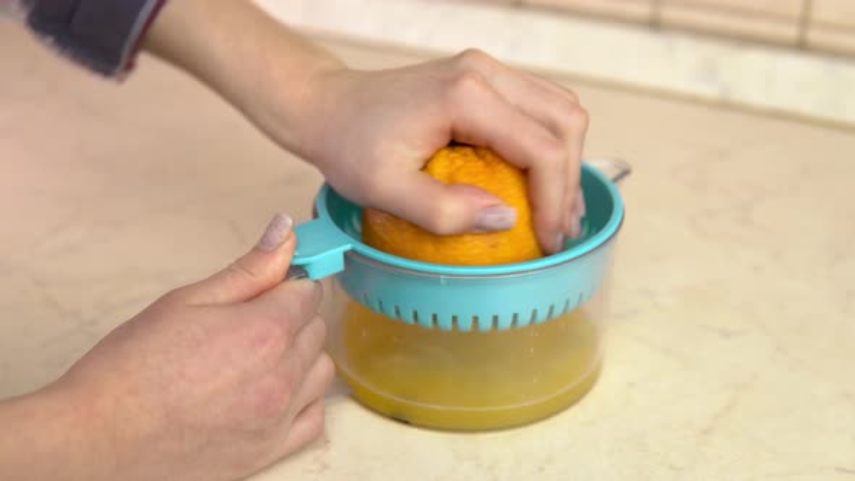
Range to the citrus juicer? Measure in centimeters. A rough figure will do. 68 cm.
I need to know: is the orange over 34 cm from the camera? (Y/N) Y.
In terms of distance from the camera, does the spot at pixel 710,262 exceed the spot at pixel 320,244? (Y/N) Y.
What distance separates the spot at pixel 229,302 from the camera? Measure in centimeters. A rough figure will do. 66 cm.
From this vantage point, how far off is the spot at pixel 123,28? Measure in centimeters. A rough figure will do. 75 cm.
